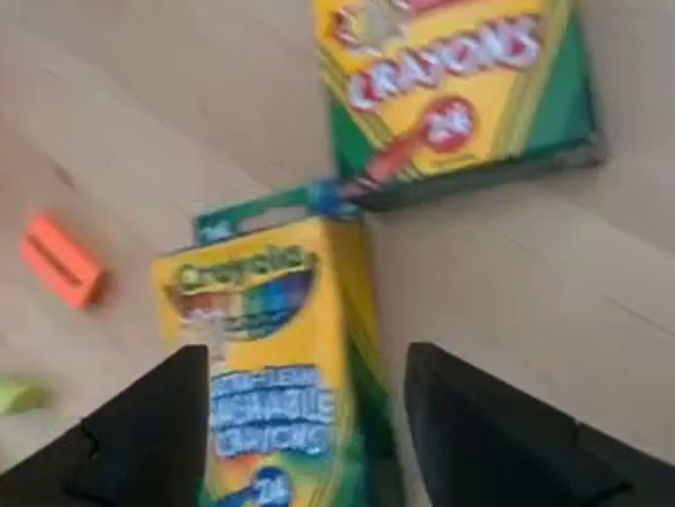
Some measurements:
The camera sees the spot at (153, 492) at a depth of 0.07 metres.
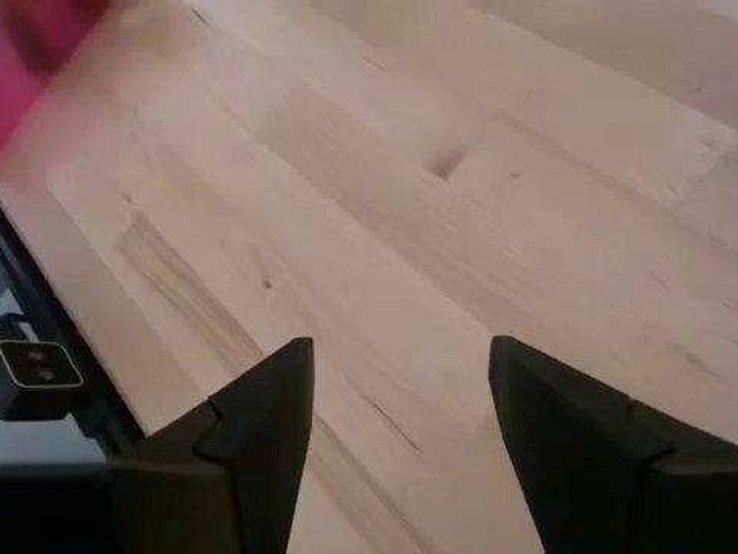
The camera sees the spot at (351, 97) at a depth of 0.31 metres.
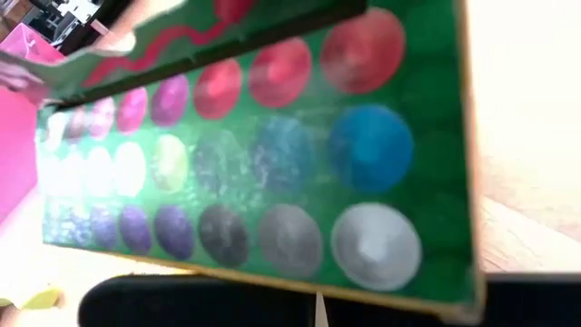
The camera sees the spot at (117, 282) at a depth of 0.03 metres.
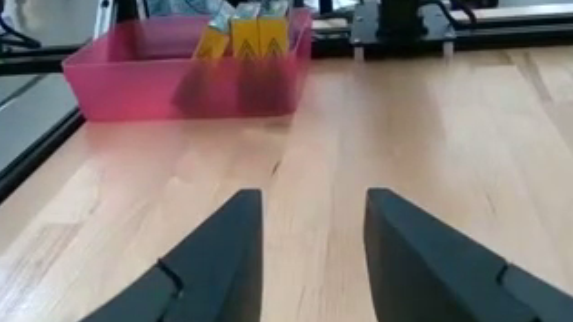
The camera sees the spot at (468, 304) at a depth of 0.07 metres.
